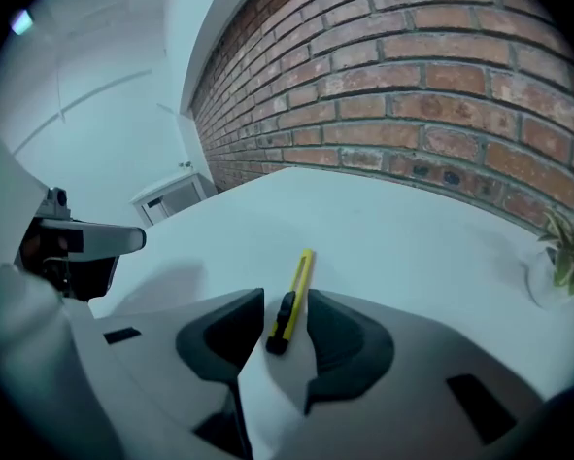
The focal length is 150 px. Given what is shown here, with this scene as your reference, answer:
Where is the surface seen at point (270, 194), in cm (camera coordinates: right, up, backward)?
(-3.7, 8.0, -31.8)

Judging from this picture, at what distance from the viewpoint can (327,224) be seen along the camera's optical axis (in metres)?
0.20

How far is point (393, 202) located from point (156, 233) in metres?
0.47

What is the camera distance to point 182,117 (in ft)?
3.86

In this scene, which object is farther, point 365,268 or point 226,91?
point 226,91

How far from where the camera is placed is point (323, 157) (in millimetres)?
373

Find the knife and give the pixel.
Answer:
[292, 305]

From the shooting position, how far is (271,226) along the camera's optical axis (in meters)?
0.22

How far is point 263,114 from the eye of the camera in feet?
1.50

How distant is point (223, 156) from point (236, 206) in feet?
3.04

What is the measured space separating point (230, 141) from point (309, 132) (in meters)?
0.64

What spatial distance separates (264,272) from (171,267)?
0.462ft

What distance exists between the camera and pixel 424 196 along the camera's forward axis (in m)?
0.20

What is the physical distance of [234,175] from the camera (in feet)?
3.23

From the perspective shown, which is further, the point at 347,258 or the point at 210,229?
the point at 210,229

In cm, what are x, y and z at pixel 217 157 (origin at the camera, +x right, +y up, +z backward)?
(-62.0, 63.5, -113.1)

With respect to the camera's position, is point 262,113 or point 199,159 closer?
point 262,113

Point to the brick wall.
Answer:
(443, 82)

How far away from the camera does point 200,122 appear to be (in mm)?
1084
